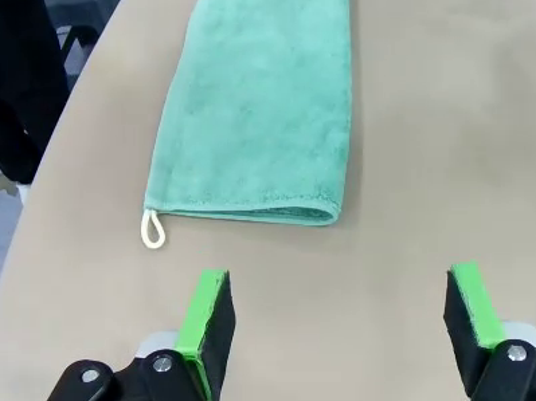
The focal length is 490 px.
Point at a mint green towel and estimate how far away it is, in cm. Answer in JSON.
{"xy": [253, 140], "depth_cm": 42.4}
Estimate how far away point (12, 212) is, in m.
1.293
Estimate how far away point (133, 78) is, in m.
0.465
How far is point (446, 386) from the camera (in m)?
0.326
